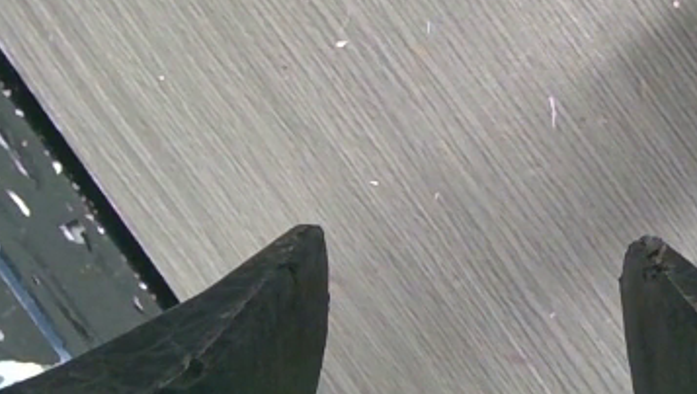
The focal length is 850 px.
From where the picture was taken, the surface at x=512, y=125 is about 26.8 centimeters away.
The camera depth at the surface at x=479, y=84 is 27.0 centimeters.
The distance from the surface at x=512, y=125 to the surface at x=604, y=137 is 3.0 centimeters.
